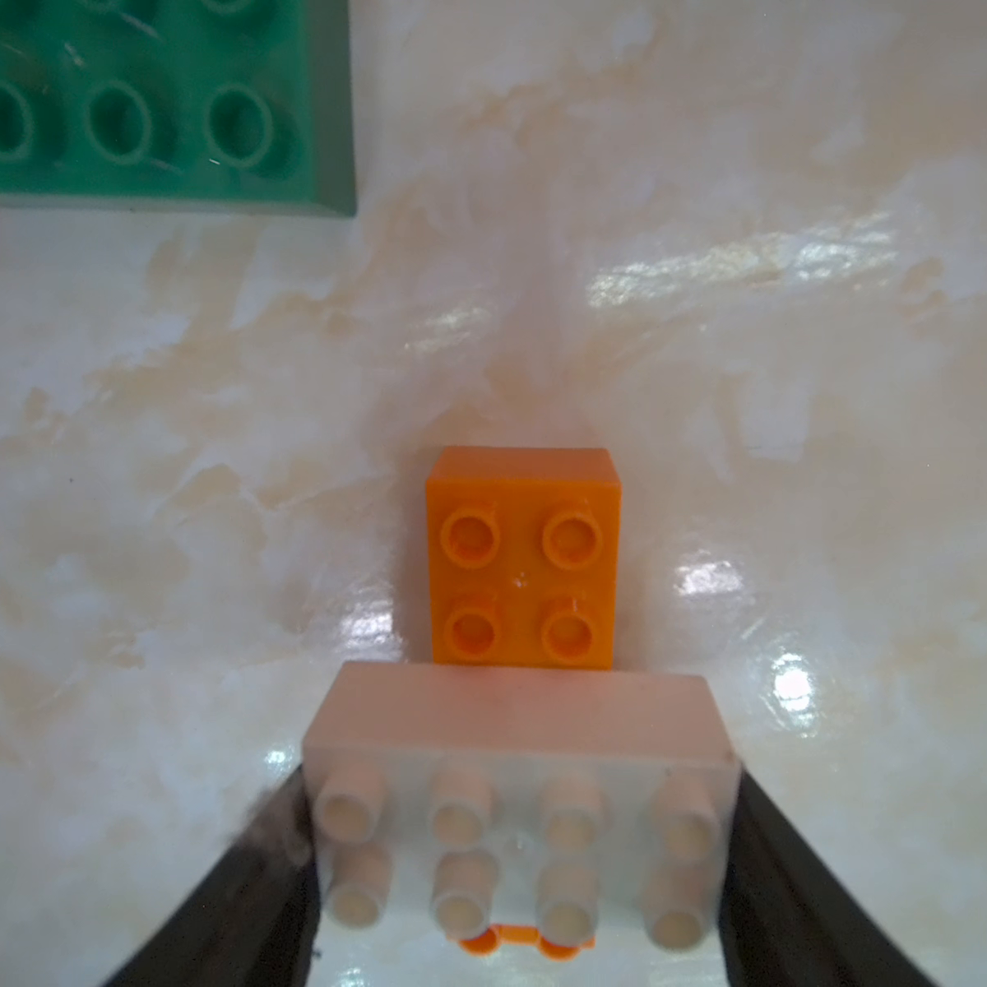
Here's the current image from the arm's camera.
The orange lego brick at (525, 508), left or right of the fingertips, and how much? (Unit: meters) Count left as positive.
-0.002

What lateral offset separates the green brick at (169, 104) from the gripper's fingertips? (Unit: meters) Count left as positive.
0.044

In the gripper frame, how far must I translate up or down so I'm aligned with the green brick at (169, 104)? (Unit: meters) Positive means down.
-0.096

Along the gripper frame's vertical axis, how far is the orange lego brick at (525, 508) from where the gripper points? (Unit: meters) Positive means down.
-0.049

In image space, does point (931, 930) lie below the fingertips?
yes

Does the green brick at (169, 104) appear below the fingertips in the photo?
no

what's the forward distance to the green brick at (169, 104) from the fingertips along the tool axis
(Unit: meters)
0.020

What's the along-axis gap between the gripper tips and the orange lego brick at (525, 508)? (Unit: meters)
0.007

